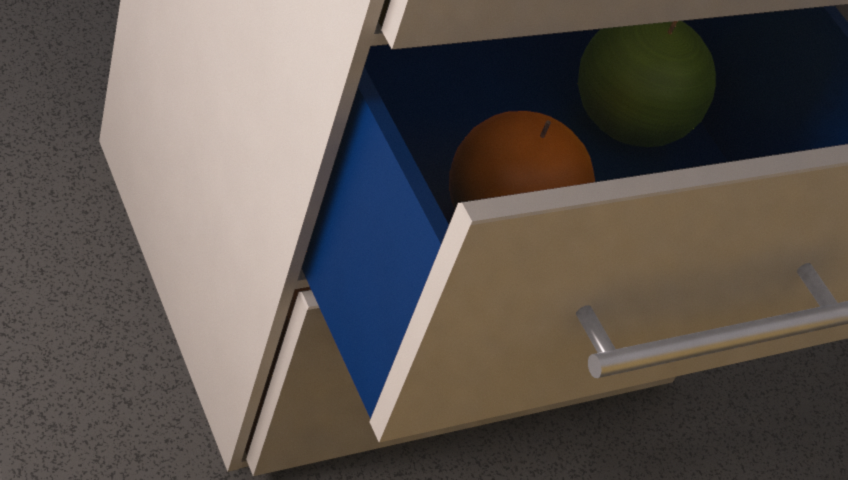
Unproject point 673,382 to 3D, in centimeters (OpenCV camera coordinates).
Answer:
(16.8, 9.6, 105.2)

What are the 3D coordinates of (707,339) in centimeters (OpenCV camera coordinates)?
(13.0, 4.6, 72.1)

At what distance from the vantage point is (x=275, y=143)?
774mm

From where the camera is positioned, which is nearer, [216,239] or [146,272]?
[216,239]

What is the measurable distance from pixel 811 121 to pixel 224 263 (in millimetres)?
334

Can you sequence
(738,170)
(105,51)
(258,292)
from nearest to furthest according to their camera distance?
(738,170) < (258,292) < (105,51)

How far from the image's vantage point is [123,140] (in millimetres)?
1010

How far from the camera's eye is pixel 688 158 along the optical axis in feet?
3.05

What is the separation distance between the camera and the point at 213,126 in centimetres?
85.2

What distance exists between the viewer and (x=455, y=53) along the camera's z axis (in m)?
0.94

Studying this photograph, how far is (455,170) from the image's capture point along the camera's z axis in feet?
2.67

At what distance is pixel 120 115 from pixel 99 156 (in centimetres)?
5.6

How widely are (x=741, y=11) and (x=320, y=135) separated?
0.21 meters

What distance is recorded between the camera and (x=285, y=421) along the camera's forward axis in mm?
875

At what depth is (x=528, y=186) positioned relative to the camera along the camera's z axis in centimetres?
79.0

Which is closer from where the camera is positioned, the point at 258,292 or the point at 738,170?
the point at 738,170

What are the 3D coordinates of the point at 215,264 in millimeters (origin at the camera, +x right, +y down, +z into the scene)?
(-117, 14, 882)

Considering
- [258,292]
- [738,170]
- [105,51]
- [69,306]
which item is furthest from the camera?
[105,51]

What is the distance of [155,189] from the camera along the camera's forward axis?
96.4 centimetres

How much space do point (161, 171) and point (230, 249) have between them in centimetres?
11.5

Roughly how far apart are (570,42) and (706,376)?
254mm

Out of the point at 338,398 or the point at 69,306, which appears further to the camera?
the point at 69,306

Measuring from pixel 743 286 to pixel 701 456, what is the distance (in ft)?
0.91
